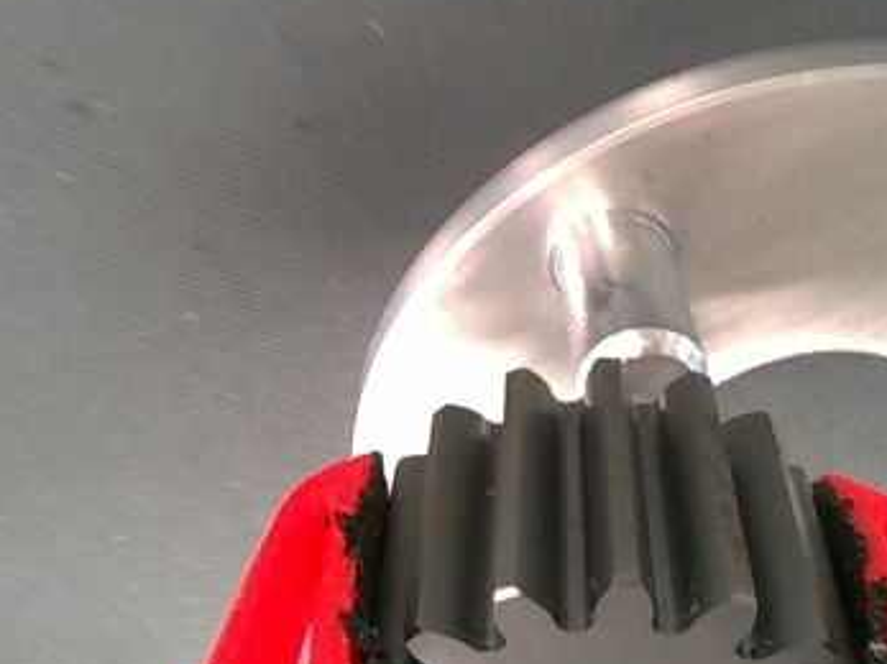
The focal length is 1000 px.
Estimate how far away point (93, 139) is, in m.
0.121
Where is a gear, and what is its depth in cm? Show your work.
Pixel: (619, 657)
Endpoints: (379, 608), (841, 616)
Size in pixels = √((841 - 379)² + (616 - 608)²) = 462 px
Real size ≈ 3.7 cm
Depth = focal length × real size / size in pixels = 1000 × 3.7 / 462 = 8.0 cm
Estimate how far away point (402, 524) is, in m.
0.087
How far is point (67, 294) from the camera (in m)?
0.134
